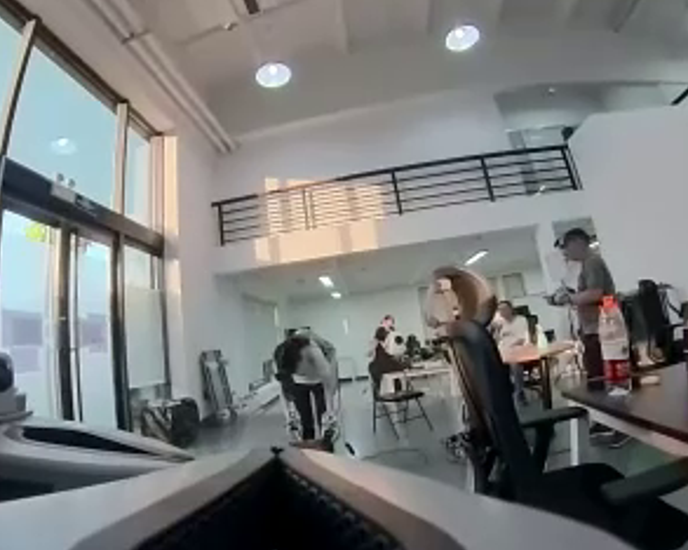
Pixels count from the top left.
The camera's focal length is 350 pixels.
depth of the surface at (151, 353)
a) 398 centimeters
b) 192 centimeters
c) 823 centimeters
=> a
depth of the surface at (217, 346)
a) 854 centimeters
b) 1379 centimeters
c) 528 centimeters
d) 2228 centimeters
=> c
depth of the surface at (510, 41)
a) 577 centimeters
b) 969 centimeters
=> a
